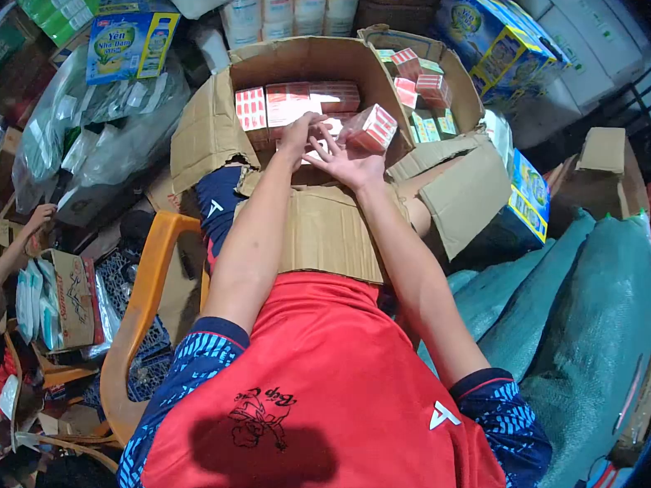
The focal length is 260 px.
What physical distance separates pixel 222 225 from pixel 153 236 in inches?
5.13

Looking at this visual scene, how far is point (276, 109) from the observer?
0.558 meters

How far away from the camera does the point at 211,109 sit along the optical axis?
1.484ft

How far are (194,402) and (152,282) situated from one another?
0.270m

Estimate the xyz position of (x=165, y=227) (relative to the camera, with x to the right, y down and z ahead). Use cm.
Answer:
(-27.3, -2.9, 37.4)

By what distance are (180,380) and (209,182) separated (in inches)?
14.73

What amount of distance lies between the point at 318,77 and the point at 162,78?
18.24 inches

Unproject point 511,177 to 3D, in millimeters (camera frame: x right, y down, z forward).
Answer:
(548, -196, 584)

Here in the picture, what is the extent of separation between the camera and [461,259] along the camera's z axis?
83.9cm

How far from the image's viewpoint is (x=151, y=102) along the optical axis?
0.553 m

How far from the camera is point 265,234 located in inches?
13.22

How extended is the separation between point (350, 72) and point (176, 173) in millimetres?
528

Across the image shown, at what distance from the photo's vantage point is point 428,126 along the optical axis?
0.681 metres

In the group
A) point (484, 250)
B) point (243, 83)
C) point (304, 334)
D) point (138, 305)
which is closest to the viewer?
point (304, 334)

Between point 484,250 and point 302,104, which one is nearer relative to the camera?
point 302,104

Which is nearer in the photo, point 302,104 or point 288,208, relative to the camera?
point 288,208

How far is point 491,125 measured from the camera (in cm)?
60.5

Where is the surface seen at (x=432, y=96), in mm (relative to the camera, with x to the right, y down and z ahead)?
(335, -453, 637)

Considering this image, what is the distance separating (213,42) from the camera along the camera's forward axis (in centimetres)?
62.5

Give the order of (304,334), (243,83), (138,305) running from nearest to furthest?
(304,334), (138,305), (243,83)

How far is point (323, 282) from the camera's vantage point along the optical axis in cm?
34.7

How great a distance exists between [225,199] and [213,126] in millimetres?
173
